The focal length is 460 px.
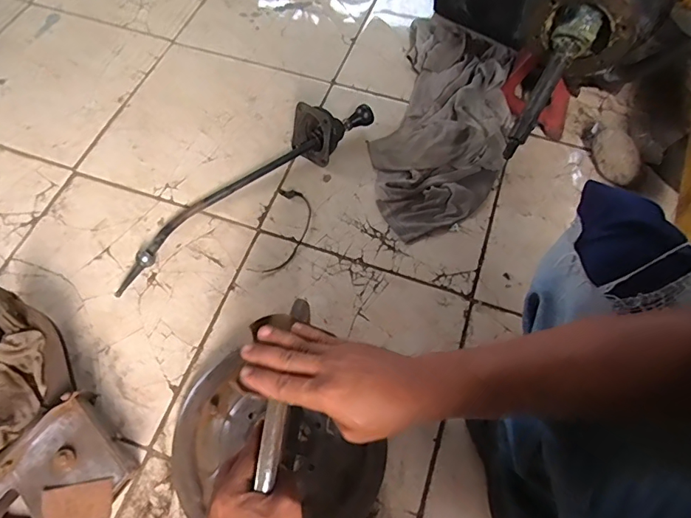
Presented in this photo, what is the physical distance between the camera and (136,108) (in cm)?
96.5

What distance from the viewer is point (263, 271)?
2.681ft

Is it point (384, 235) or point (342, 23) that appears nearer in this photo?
point (384, 235)

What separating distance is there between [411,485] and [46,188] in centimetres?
83.6

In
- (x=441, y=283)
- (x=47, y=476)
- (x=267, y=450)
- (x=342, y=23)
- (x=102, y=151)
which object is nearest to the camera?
(x=267, y=450)

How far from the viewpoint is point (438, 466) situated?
67.4 centimetres

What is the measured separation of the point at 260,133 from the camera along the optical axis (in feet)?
3.097

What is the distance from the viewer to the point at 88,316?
0.777 meters

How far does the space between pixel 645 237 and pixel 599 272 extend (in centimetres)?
4.3

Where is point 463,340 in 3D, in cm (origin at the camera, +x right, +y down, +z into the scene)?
(19.5, 13.5, 77.0)

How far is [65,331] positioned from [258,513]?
0.559 meters

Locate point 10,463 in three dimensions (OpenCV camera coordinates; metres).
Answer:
(-0.440, 0.269, 0.601)

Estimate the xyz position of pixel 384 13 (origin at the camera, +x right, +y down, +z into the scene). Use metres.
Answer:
(0.093, -0.596, 1.126)

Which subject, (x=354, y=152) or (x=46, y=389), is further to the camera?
(x=354, y=152)

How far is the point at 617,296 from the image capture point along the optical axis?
0.376 meters

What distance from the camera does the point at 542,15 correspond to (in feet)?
2.158

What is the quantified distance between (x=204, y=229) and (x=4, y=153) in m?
0.441

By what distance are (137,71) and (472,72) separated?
0.715 m

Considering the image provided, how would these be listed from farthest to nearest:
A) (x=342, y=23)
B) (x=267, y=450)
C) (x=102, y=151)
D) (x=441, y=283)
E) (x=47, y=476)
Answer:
(x=342, y=23) > (x=102, y=151) > (x=441, y=283) > (x=47, y=476) > (x=267, y=450)

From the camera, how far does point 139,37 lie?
104.4 centimetres

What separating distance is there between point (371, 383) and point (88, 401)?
53.8cm

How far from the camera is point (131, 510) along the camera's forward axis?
65.4cm
